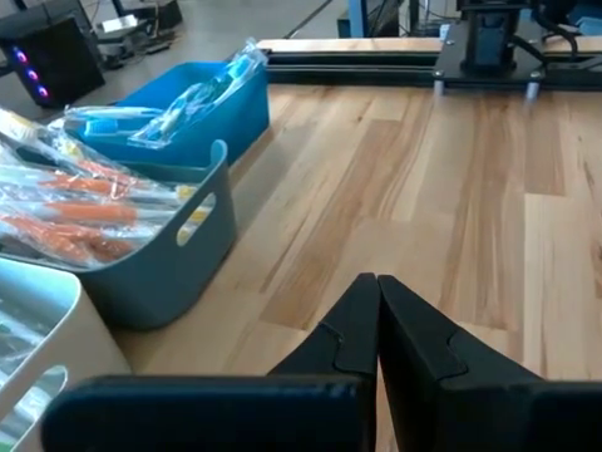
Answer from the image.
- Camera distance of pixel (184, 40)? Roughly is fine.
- 13 feet.
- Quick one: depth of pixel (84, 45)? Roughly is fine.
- 10 feet.
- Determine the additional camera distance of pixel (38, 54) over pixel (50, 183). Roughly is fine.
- 8 feet.
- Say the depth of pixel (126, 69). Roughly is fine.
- 12 feet.
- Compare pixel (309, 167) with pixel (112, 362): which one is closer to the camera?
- Pixel (112, 362).
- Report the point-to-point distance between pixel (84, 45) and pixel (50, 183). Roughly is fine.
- 11 feet.
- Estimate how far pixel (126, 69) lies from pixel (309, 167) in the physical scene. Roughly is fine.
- 12 feet.
